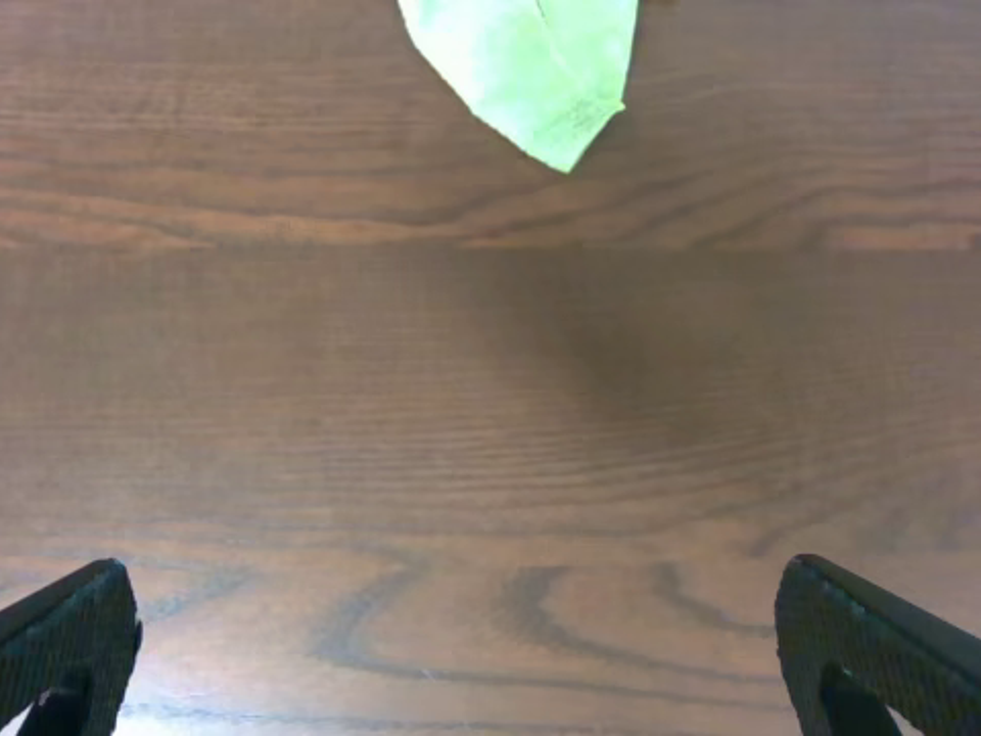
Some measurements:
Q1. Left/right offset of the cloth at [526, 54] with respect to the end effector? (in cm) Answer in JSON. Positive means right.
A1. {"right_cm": 4.7}

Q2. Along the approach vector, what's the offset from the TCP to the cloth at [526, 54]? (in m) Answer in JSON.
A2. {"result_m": 0.375}

